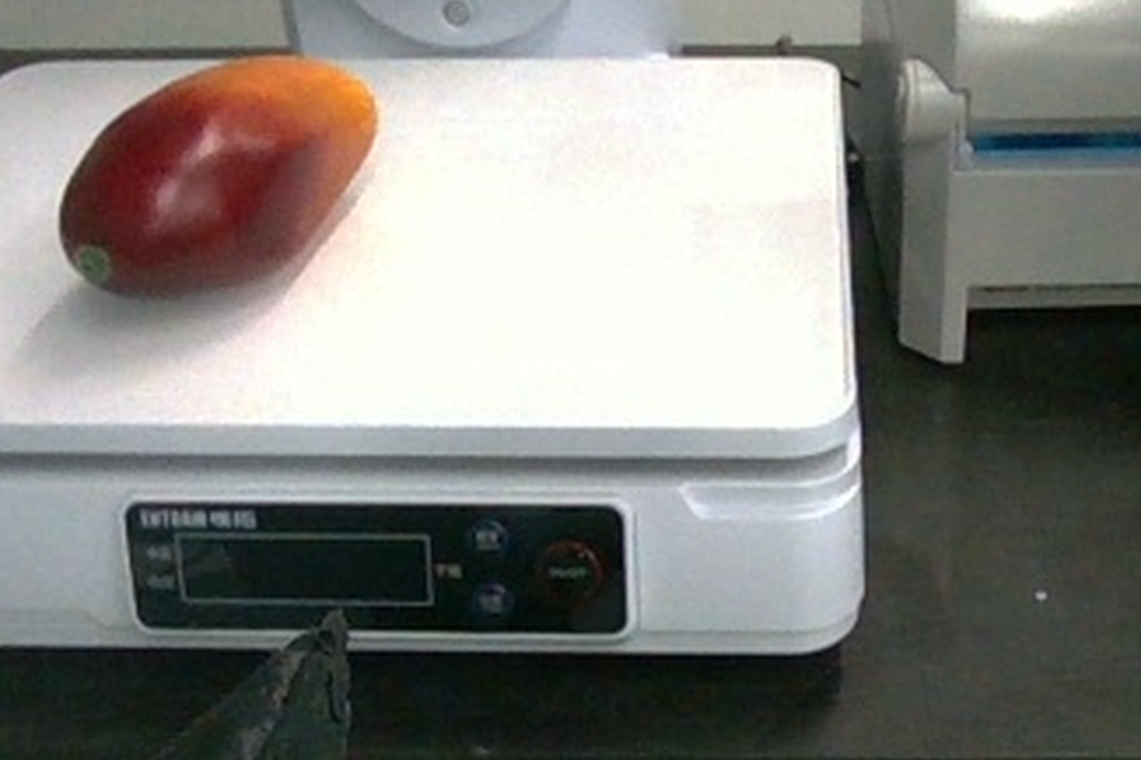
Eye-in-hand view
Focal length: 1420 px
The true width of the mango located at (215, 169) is 0.063 meters.
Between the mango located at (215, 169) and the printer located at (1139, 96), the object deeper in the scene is the printer.
